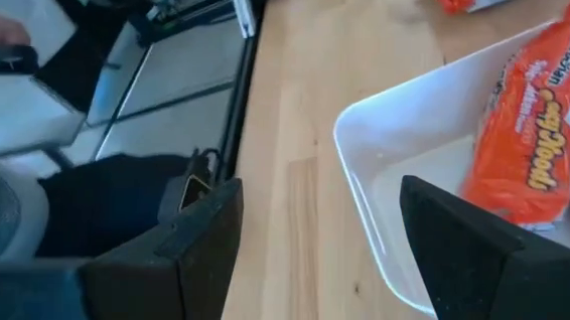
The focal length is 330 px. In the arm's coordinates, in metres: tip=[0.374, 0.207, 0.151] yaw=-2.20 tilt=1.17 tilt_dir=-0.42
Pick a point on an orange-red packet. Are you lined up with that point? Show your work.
Orange-red packet: pixel (533, 139)
Going straight down, the gripper lands at: (409, 314)
Error right in the picture ≈ 0.089 m
Error up in the picture ≈ 0.050 m
Picture right, in the arm's axes = (cos(yaw), sin(yaw)) = (cos(-2.20), sin(-2.20)) = (-0.589, -0.808)
Picture up, in the arm's axes = (-sin(yaw), cos(yaw)) = (0.808, -0.589)
Move = error right × picture right + error up × picture up = 0.089 × (-0.589, -0.808) + 0.050 × (0.808, -0.589) = (-0.012, -0.101) m
New position = tip + move = (0.374, 0.207) + (-0.012, -0.101) = (0.362, 0.106) m
Length of the move = √((-0.012)² + (-0.101)²) = 0.102 m
Lined up (within 0.02 m)? 0.102 ≥ 0.02, so no
